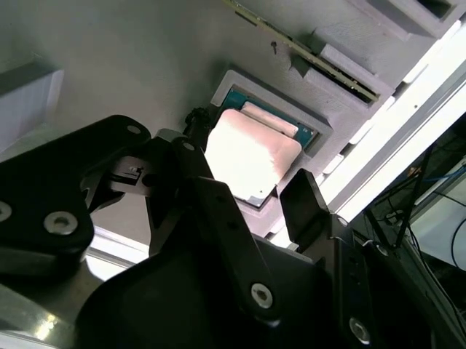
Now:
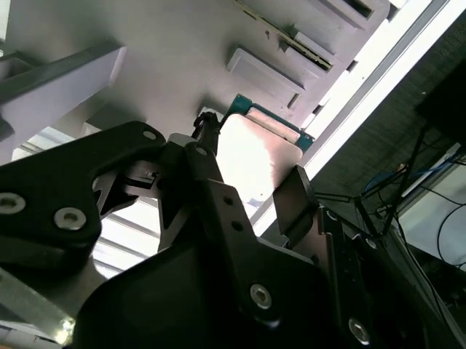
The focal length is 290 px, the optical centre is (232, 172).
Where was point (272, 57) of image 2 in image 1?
[281, 79]
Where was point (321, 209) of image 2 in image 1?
on the gripper
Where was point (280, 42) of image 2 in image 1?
[294, 58]
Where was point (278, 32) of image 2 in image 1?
[292, 44]
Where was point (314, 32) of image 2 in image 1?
[346, 41]
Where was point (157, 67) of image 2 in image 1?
[112, 98]
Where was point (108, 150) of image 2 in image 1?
on the gripper
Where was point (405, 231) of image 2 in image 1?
[418, 238]
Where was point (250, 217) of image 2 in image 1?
hidden
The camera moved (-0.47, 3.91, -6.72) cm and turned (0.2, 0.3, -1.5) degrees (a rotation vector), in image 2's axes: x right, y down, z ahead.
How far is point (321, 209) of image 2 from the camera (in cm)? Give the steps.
Same point in image 1: it moves with the camera, so can't triangulate
Depth ~ 12.3 cm
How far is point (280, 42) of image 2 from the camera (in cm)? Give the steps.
Same point in image 1: (294, 58)
Lens distortion: small
Without the rotation = (294, 58) rotated by (-0.2, -0.3, 1.5) degrees = (295, 61)
Disparity in y = 61 - 42 = 19 px
Pixels from centre = 61 - 172 = -111 px
Depth = (focal length * move down - pixels from centre * move ahead) / disparity = (290 * 3.91 - (-111) * (-6.72)) / 19 = (1133.9 - 745.92) / 19 = 387.98 / 19 = 20.4 cm
